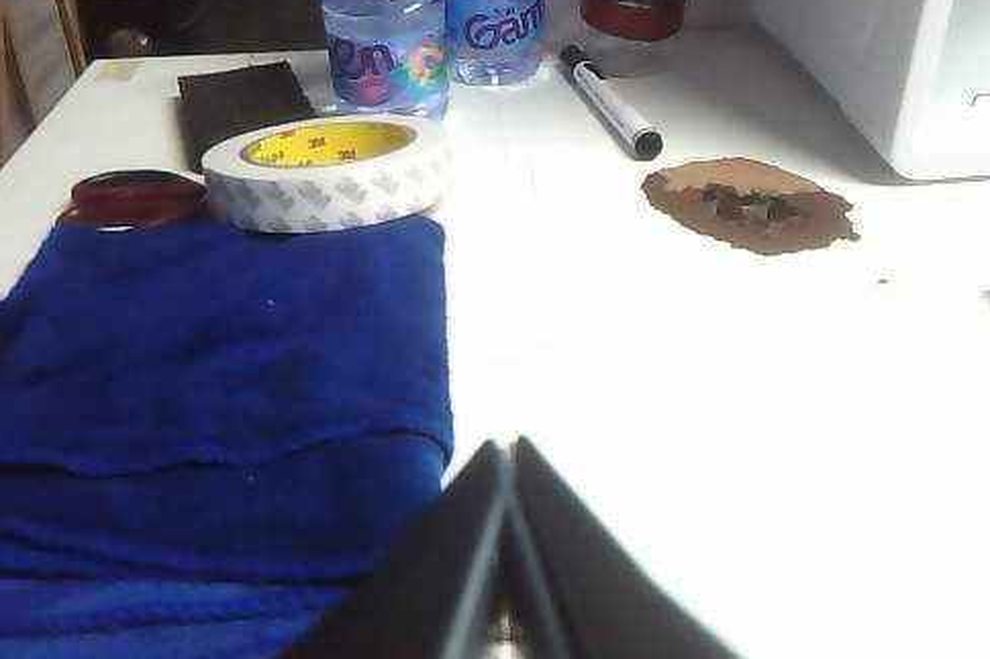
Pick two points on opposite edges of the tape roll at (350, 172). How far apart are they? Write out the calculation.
Physical size ~ 10.8 cm
Edges: (208, 186), (448, 162)
Size in the image = sqrt((448 - 208)**2 + (186 - 162)**2) = 241 px
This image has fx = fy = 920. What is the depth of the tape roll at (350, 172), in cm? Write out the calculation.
Depth = focal length * physical size / size in the image = 920 * 10.8 / 241 = 41.2 cm
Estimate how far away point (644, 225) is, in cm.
43.0
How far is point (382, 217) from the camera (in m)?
0.404
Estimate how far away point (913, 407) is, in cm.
32.6
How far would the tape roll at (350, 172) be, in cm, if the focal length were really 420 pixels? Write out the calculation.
Depth = focal length * physical size / size in the image = 420 * 10.8 / 241 = 18.8 cm
